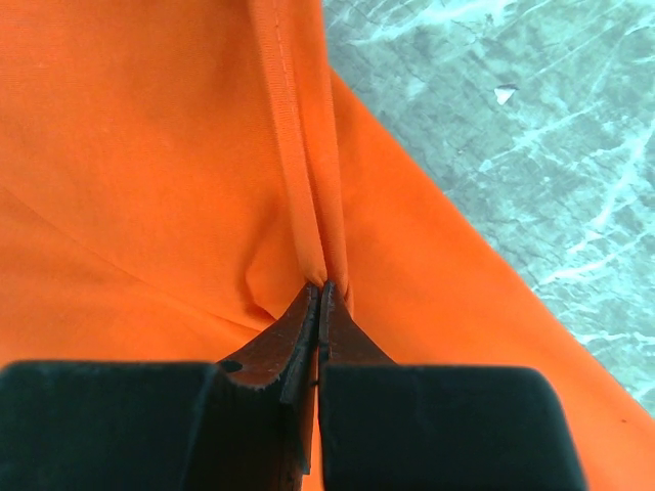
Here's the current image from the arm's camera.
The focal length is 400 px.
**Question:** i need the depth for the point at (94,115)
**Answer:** Estimated at 6.1 inches.

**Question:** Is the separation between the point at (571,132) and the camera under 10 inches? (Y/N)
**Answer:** Y

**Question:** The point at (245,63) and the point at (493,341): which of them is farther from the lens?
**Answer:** The point at (493,341) sits farther back.

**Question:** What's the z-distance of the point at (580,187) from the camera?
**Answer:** 8.6 inches.

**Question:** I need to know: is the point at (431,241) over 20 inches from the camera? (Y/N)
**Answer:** N

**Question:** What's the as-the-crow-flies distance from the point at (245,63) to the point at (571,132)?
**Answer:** Straight line: 6.7 inches.

